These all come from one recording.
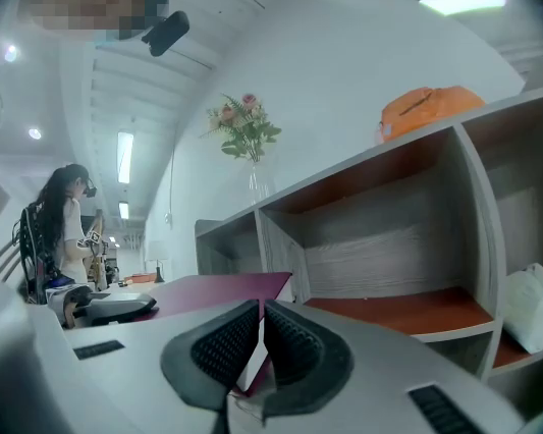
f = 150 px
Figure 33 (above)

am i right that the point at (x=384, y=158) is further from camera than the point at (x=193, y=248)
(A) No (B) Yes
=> (A)
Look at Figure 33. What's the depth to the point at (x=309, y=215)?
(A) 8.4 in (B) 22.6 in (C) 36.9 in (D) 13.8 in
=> (D)
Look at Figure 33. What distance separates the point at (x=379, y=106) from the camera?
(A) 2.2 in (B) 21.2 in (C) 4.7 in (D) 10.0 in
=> (D)
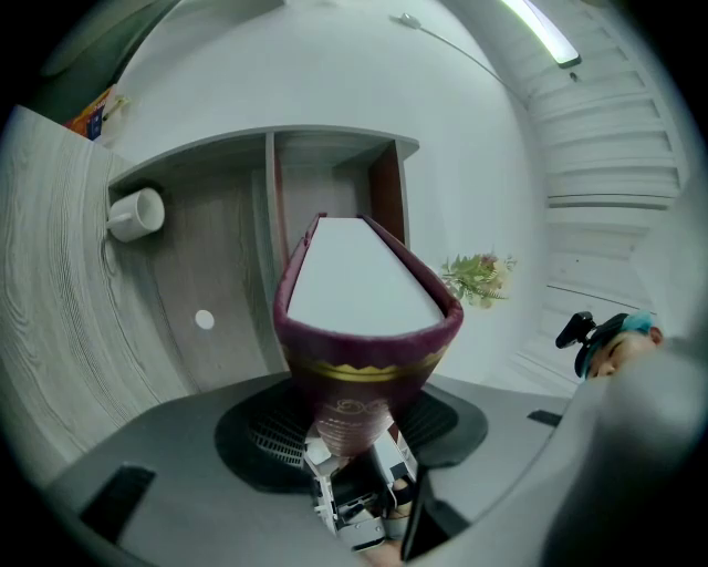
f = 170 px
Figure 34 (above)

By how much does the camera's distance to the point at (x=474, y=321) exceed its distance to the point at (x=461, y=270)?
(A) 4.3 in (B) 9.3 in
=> (B)
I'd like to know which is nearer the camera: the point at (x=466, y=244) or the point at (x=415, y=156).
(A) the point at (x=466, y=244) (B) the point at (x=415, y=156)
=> (B)
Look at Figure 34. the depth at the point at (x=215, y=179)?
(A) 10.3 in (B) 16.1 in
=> (A)
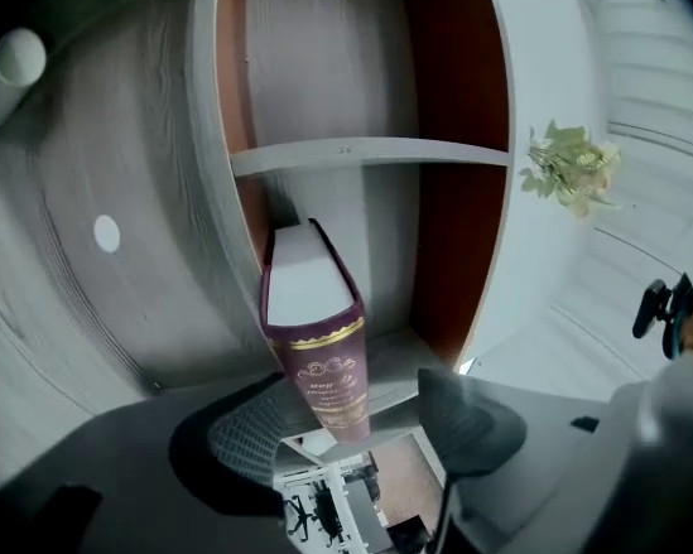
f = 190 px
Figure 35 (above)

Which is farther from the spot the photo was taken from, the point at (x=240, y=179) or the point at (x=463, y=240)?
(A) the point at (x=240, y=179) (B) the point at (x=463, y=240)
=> (B)
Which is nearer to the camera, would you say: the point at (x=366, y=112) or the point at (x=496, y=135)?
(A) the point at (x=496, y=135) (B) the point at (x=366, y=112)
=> (A)
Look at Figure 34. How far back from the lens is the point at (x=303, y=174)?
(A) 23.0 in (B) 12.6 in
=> (B)
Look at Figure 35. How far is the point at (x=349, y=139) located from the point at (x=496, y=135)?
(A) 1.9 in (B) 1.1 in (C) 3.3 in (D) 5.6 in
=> (D)
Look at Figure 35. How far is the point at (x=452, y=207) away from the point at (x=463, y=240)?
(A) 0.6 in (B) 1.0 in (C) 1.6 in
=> (C)
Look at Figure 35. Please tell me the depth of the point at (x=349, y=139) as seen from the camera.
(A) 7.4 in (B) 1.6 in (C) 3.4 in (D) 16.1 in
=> (C)
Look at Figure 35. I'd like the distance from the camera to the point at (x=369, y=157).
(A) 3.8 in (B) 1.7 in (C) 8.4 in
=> (A)
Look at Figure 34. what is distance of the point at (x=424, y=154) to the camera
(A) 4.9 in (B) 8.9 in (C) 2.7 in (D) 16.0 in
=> (D)
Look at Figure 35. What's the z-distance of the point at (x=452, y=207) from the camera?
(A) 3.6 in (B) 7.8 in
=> (B)
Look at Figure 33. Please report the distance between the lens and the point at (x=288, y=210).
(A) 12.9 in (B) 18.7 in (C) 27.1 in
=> (A)
